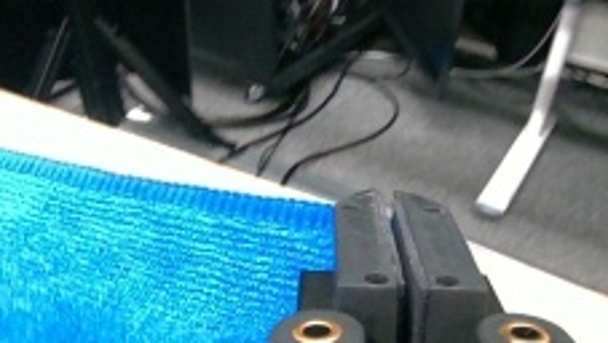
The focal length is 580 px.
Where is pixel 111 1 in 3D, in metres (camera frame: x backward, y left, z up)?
(-1.448, 0.455, 0.400)

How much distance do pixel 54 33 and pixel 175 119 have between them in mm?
340

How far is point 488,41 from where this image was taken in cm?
186.3

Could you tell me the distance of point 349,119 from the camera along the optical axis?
1633 mm

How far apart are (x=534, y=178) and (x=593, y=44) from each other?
337 mm

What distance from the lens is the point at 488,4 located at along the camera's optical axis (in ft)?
5.878

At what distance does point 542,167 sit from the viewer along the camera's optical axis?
1442 mm

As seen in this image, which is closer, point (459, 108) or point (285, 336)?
point (285, 336)

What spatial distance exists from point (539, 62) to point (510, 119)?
24.3 cm

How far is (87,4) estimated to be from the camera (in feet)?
4.577

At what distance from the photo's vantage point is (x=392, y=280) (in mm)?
81

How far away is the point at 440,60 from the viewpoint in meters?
1.477

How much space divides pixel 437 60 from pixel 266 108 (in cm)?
49.1

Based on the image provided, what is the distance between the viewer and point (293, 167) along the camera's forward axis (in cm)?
145.3

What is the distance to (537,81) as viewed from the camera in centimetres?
172.9

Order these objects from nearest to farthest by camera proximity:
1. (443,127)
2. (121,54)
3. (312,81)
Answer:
(121,54) → (443,127) → (312,81)

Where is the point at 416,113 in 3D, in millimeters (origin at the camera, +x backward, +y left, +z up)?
(-1649, -320, 160)

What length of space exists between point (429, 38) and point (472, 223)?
1.751 ft

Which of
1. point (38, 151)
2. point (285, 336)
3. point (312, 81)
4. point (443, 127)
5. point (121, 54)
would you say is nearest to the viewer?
point (285, 336)

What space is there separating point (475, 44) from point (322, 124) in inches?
25.46

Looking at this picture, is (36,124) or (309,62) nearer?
(36,124)

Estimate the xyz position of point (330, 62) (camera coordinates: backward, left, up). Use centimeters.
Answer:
(-187.6, -8.8, 33.9)
